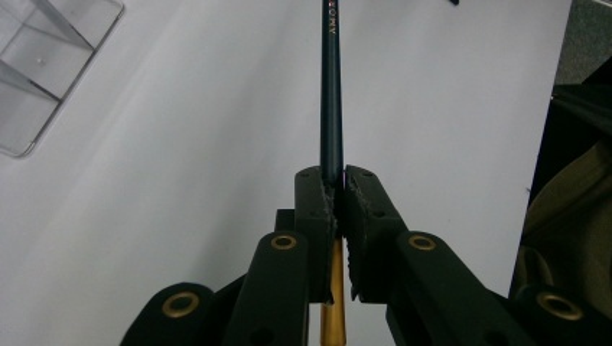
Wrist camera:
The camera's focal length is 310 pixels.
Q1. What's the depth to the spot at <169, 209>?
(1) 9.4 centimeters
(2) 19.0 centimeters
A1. 2

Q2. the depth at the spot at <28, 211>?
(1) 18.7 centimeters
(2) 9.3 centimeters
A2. 1

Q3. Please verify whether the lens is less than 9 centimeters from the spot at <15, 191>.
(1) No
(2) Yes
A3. 1

